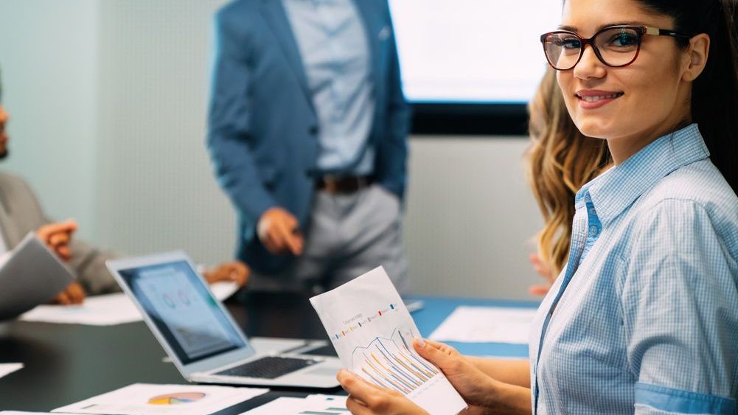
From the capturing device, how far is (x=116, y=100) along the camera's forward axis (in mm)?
4882

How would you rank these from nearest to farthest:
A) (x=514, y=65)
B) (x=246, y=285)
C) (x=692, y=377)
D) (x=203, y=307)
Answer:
(x=692, y=377)
(x=203, y=307)
(x=246, y=285)
(x=514, y=65)

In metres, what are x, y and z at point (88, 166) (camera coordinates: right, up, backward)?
(-1.30, 0.19, -4.96)

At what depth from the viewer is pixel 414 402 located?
1.34 m

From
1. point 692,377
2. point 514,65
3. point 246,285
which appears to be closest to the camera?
point 692,377

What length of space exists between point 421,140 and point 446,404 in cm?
330

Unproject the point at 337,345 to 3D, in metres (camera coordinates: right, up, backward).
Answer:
(-0.04, -0.17, -1.32)

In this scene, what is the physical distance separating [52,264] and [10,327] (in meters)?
0.24

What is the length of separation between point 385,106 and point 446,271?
3.64 feet

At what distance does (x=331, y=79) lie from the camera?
378cm

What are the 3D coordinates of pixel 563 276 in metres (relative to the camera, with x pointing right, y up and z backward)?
(0.24, -0.09, -1.34)

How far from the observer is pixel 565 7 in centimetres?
133

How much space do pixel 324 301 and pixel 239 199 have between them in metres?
2.16

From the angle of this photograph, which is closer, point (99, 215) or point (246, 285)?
point (246, 285)

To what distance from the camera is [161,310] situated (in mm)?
2033

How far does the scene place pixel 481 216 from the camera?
15.2ft

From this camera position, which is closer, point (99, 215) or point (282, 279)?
point (282, 279)

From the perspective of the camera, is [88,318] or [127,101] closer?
[88,318]

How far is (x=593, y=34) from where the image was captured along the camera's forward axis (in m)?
1.26

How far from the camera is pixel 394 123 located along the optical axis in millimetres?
3865

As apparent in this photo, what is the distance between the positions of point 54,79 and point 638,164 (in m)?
4.00

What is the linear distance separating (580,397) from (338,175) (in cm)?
250

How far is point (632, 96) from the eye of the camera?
1.26 metres
